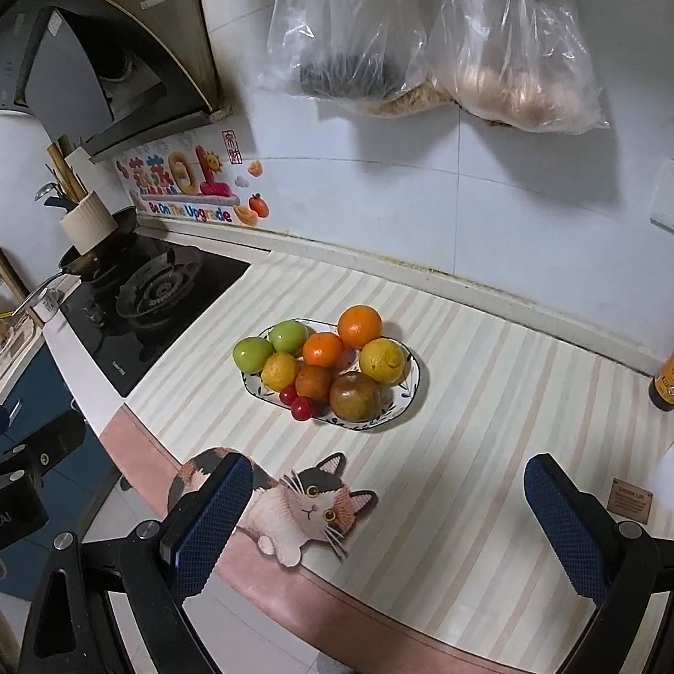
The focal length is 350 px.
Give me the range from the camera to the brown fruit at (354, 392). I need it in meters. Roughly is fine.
0.42 meters.
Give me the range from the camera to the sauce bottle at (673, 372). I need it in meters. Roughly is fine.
0.38 meters.
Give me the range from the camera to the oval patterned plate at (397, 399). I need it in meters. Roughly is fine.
0.47 meters.
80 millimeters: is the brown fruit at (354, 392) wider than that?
No.
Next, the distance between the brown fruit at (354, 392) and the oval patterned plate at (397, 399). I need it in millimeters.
74 millimeters.
